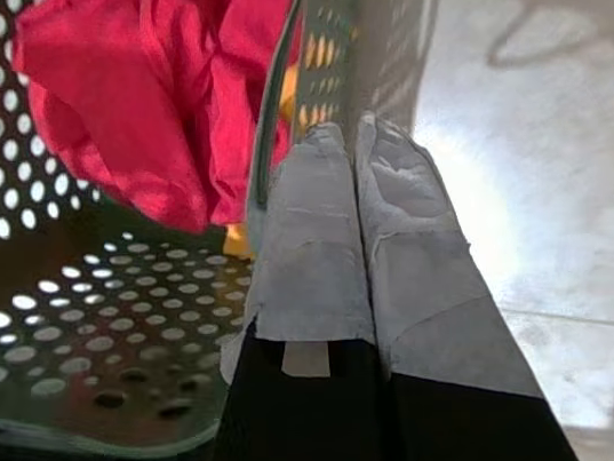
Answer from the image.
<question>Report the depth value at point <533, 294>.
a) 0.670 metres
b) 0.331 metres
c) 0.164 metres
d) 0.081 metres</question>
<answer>a</answer>
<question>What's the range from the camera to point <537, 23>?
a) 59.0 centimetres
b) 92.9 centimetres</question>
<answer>a</answer>
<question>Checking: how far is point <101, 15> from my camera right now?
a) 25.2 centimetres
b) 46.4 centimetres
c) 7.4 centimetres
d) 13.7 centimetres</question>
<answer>b</answer>
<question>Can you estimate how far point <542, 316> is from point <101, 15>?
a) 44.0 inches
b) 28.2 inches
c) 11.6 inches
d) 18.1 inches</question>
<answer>d</answer>
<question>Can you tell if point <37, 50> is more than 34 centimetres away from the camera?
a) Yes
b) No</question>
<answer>a</answer>
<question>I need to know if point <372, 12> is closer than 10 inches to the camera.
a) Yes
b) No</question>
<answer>b</answer>
